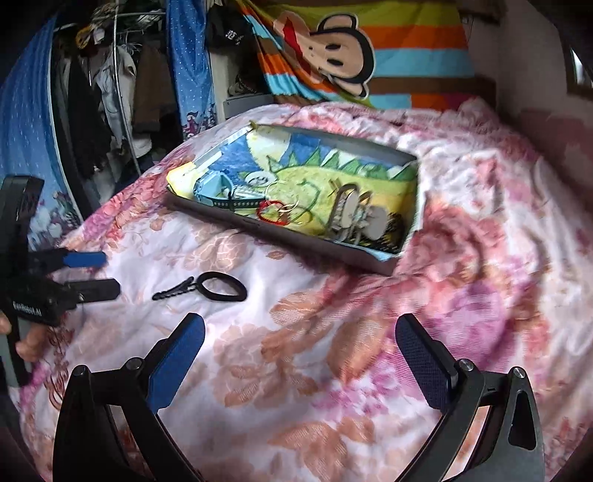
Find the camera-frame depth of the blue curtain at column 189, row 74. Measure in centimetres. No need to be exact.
I'd say 82 centimetres.
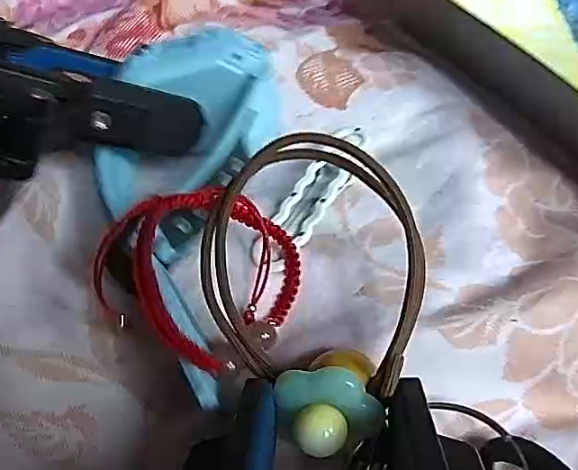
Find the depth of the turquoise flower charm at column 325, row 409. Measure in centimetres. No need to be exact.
I'd say 11 centimetres.
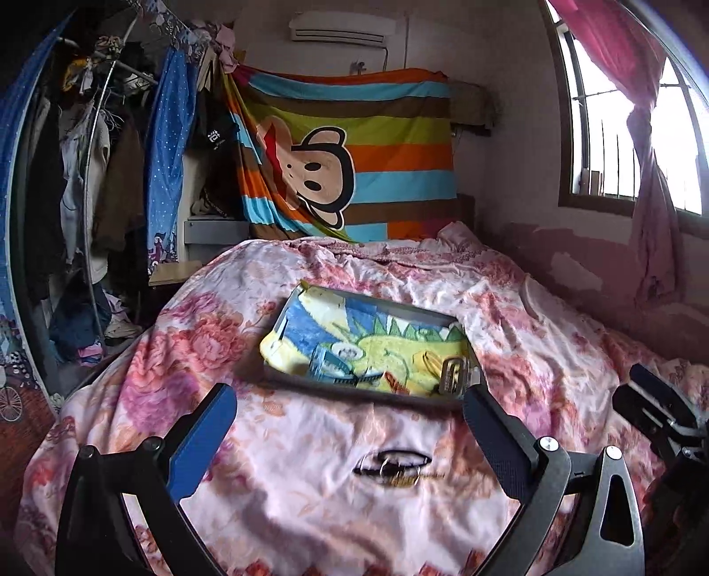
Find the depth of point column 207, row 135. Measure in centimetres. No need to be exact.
I'd say 102 centimetres.
